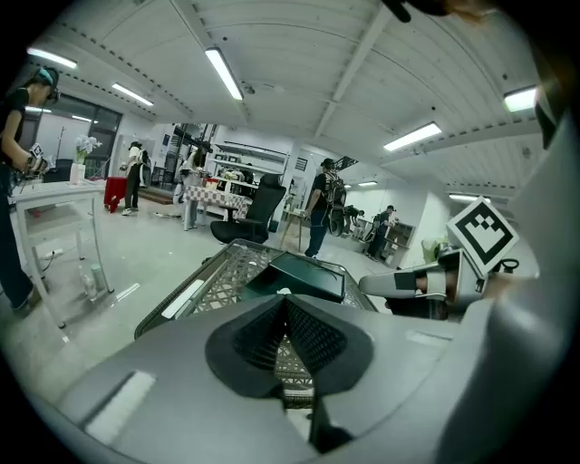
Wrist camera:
Query: I'd like the distance from the camera to the box @ (298,277).
Result: 1.3ft
Query: I'd like the distance from the camera to point (372,178).
Result: 15.3ft
Query: I'd like the distance from the camera to point (213,184).
Result: 6.4ft
Query: I'd like the distance from the camera to point (204,200).
Result: 6.0ft
Query: I'd like the distance from the camera to point (187,206).
Result: 6.2ft
Query: I'd like the distance from the camera to point (221,238).
Result: 3.8ft
Query: What's the z-distance of point (320,256) from the camera?
Result: 9.2ft
Query: Camera distance of point (293,158)?
Result: 11.3ft
